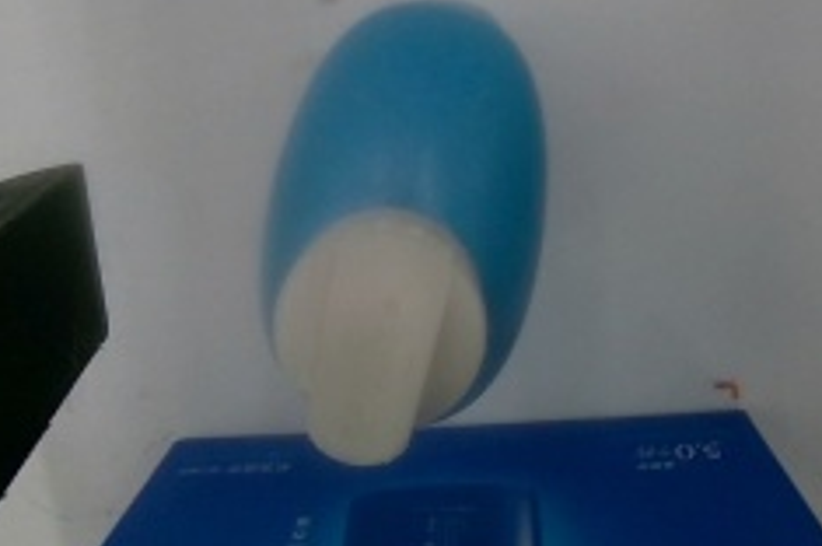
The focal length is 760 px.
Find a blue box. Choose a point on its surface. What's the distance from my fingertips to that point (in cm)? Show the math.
Where the fingertips would meet: pixel (460, 215), depth ≈ 11.4 cm
Blue box: pixel (613, 502), depth ≈ 26.5 cm
Forward = object depth - fingertip depth = 26.5 - 11.4 = 15.1 cm
Right of the fingertips ≈ 6.7 cm
Down from the fingertips ≈ 11.1 cm
Distance = sqrt(forward^2 + right^2 + down^2) = sqrt(15.1^2 + 6.7^2 + 11.1^2) = 19.9 cm
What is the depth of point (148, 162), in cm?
31.0
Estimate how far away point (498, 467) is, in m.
0.292
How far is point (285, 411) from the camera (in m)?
0.329
